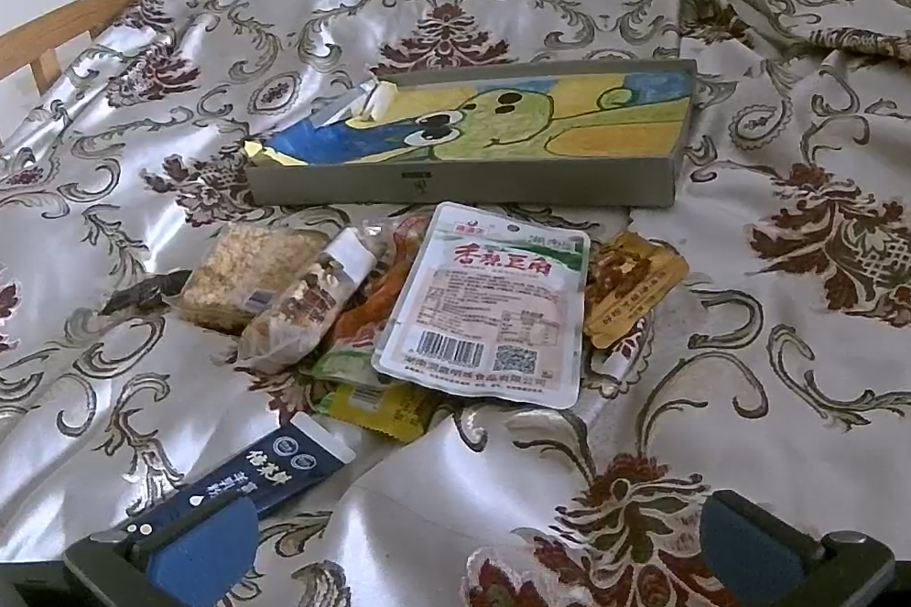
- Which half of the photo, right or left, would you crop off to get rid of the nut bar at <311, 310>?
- left
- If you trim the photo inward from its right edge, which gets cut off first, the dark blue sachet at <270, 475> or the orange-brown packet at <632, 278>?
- the orange-brown packet
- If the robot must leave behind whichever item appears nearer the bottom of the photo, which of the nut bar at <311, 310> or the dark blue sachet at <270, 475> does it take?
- the nut bar
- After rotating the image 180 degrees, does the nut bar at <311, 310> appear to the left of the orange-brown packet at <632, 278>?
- no
